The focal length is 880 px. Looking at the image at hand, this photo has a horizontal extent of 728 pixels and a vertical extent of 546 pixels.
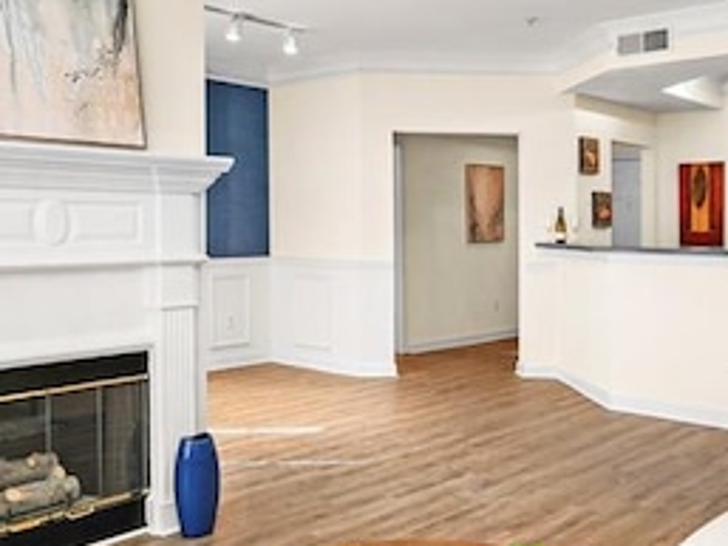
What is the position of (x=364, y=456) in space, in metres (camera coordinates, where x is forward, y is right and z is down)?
(4.99, -0.01, 1.02)

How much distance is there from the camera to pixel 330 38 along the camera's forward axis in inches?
252

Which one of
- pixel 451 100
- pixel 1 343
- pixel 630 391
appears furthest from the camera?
pixel 451 100

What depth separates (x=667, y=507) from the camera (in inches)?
163

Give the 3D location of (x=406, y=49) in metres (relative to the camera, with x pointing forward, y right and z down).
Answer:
(6.86, 0.33, -1.77)

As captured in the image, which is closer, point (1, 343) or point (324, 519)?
point (1, 343)

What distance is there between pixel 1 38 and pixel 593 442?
3.96m

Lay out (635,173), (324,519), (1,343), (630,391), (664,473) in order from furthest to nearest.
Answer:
(635,173), (630,391), (664,473), (324,519), (1,343)

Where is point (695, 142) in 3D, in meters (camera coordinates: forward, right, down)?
(8.44, 3.15, -1.26)

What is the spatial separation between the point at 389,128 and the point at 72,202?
14.1 ft

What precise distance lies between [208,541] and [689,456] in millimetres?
2814

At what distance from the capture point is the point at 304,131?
7.80m

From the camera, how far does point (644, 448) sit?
5.21 metres

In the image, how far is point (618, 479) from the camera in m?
4.59

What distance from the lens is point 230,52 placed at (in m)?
6.84

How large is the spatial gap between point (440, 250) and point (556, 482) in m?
4.76

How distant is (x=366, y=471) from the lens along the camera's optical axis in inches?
185

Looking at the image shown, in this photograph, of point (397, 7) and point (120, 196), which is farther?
point (397, 7)

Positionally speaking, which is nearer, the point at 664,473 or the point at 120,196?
the point at 120,196

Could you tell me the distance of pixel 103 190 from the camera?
345 cm

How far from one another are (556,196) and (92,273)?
481 cm

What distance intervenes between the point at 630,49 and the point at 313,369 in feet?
12.4

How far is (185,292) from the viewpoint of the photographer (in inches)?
148
